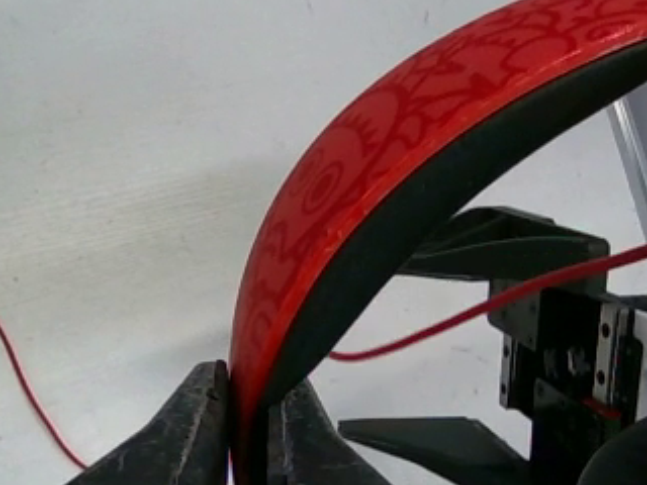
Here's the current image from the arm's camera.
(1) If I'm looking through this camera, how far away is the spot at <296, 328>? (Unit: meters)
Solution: 0.122 meters
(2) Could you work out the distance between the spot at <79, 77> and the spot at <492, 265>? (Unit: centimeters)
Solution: 32.8 centimeters
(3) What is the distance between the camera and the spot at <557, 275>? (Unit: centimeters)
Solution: 31.5 centimeters
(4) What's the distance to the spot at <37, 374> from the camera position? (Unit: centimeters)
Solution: 49.2 centimeters
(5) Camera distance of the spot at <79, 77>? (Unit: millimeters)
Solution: 533 millimeters
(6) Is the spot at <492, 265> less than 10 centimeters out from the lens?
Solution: no
